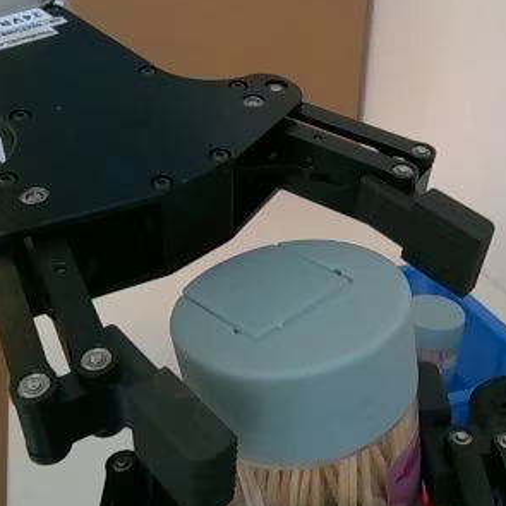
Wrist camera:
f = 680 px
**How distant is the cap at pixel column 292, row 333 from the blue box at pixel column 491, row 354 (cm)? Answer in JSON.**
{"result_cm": 45.4}

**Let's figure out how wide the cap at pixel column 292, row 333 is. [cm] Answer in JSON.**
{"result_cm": 4.5}

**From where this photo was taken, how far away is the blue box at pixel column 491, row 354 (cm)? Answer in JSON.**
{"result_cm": 53.6}

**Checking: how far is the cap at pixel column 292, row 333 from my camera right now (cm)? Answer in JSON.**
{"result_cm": 12.3}

